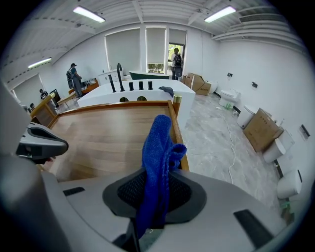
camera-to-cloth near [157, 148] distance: 9 cm.
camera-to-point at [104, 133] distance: 17 cm.
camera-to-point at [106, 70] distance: 257 cm.
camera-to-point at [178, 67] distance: 246 cm.
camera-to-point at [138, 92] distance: 73 cm.
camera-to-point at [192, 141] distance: 93 cm.
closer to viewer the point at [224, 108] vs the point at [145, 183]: The point at [145, 183].
